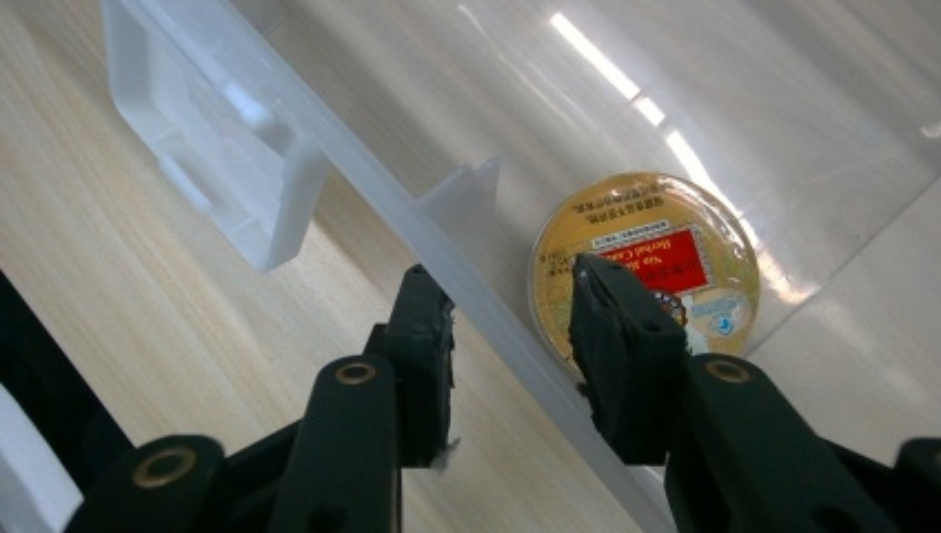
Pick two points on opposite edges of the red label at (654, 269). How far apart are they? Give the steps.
Physical span ≈ 1.5 cm
Endpoints: (647, 241), (659, 289)
Span in pixels = √((659 - 647)² + (289 - 241)²) = 49 px
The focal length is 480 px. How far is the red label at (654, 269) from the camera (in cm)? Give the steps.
Depth = focal length · physical span / span in pixels = 480 · 1.5 / 49 = 14.7 cm
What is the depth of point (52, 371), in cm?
18.6
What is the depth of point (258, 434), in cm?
17.4
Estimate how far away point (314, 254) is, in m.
0.180
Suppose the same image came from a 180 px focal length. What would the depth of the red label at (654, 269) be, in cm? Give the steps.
Depth = focal length · physical span / span in pixels = 180 · 1.5 / 49 = 5.5 cm
